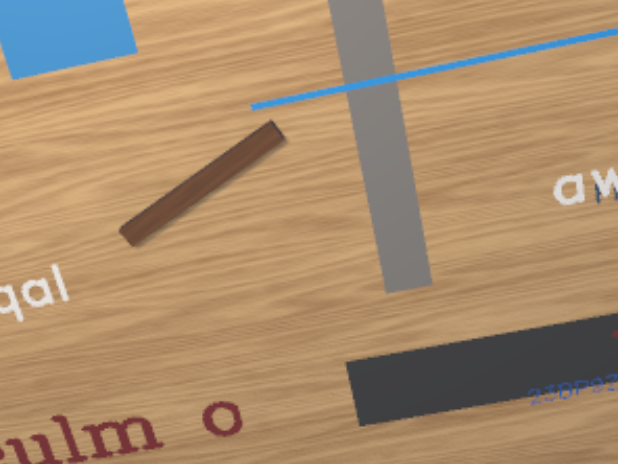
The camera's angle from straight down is 24 deg.
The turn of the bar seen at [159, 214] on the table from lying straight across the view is 36 deg.
